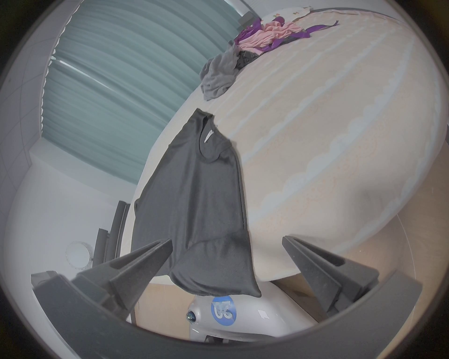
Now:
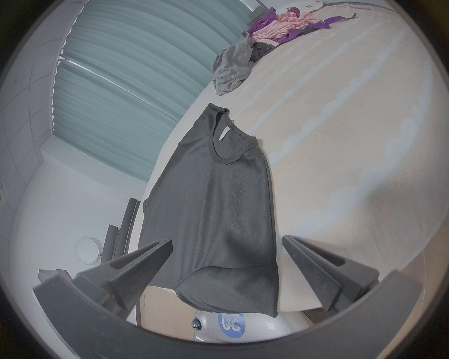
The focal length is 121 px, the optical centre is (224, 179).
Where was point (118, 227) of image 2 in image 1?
[108, 231]
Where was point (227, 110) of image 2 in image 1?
[212, 115]
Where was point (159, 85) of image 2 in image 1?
[148, 87]
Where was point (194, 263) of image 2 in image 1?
[183, 248]
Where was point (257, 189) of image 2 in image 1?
[232, 181]
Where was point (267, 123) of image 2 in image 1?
[243, 128]
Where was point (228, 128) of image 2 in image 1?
[212, 132]
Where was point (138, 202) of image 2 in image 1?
[127, 205]
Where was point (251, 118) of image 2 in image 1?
[231, 123]
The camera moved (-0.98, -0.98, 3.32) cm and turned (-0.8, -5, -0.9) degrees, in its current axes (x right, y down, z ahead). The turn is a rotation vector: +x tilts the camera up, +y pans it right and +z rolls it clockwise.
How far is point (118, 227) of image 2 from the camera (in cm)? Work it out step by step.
Same point in image 1: (108, 231)
Lens distortion: too large to triangulate
Depth ≈ 162.7 cm
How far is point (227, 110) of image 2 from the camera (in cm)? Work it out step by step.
Same point in image 1: (212, 115)
Lens distortion: too large to triangulate
Depth ≈ 26.8 cm
